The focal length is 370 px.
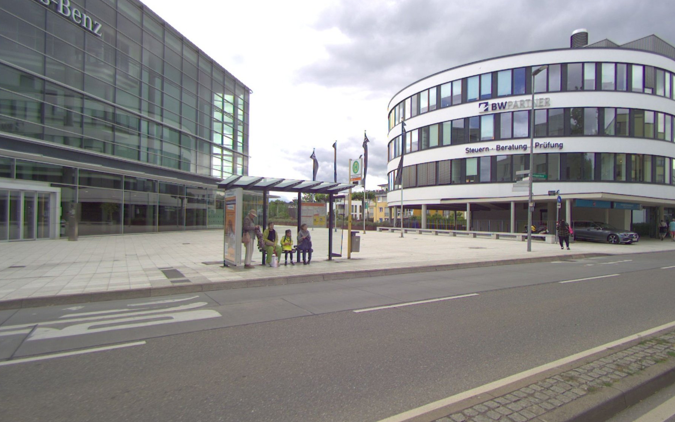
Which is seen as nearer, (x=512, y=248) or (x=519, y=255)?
(x=519, y=255)

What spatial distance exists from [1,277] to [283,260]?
22.6 feet

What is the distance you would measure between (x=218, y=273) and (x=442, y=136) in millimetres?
31689

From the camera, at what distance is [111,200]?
2113 inches

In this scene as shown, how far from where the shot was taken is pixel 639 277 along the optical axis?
938 cm

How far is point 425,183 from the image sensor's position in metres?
37.5

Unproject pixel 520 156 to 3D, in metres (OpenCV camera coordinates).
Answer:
(16.02, -4.57, 32.14)

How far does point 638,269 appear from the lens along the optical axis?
11.0 meters

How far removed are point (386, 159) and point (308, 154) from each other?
10.6m

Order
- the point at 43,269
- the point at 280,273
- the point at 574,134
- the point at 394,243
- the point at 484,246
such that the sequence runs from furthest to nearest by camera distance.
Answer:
the point at 574,134, the point at 394,243, the point at 484,246, the point at 43,269, the point at 280,273

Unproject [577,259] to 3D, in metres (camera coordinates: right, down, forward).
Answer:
(9.03, 1.74, 13.77)

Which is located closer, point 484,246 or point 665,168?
point 484,246

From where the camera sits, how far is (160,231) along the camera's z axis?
2798cm

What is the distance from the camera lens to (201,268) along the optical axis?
32.0ft

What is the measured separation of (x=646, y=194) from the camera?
26.6 m

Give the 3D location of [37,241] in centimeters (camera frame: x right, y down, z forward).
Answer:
(-1408, 139, 1736)

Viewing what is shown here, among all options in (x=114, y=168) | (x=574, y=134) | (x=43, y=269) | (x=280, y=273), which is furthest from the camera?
(x=574, y=134)

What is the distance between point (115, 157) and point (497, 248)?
81.3 feet

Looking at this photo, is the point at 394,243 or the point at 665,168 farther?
the point at 665,168

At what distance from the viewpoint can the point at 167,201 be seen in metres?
56.9

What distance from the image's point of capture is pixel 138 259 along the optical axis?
1273 centimetres

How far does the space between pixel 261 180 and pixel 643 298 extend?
9643 millimetres

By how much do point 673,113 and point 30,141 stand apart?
49118 millimetres
